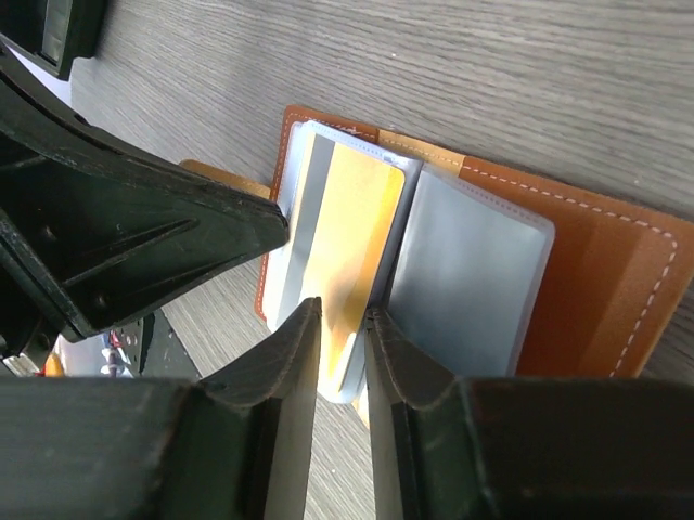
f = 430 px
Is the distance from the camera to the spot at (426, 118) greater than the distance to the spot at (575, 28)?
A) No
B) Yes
B) Yes
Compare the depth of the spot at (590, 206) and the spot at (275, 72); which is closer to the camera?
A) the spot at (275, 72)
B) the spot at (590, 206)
B) the spot at (590, 206)
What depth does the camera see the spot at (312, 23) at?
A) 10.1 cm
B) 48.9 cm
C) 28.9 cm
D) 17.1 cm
D) 17.1 cm
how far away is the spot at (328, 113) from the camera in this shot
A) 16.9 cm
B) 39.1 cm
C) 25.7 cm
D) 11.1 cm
A) 16.9 cm
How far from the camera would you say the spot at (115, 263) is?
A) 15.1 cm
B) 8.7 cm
A) 15.1 cm
